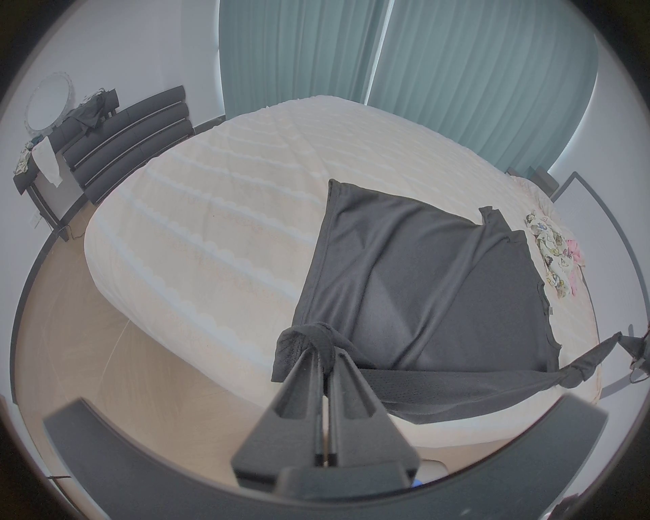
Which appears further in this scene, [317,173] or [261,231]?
[317,173]

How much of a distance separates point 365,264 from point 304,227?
0.10 meters

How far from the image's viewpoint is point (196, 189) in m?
0.26

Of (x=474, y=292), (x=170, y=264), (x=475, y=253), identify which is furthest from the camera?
(x=475, y=253)

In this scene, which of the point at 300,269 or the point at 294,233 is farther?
the point at 294,233

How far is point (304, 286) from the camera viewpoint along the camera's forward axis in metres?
0.20

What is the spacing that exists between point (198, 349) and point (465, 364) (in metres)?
0.30

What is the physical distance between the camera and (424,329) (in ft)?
0.59

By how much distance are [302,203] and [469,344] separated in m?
0.32

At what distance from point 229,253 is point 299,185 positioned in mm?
175

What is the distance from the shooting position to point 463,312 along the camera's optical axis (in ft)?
0.66

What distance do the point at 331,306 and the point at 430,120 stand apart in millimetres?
1705

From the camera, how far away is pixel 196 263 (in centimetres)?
19.0

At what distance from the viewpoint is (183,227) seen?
215 mm

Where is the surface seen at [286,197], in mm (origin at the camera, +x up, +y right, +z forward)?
(102, -61, 277)

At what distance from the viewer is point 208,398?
39.5cm

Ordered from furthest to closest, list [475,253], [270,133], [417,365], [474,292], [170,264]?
[270,133], [475,253], [474,292], [170,264], [417,365]

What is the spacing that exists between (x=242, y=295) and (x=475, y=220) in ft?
1.67

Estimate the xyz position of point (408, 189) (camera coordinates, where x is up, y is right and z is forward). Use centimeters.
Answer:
(15.7, 19.0, 35.4)

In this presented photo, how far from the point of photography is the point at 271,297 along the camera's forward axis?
0.609ft

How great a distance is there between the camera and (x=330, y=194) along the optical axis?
27.8cm

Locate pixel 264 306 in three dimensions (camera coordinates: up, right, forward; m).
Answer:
(-0.050, -0.063, 0.179)

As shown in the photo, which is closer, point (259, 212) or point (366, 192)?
point (259, 212)
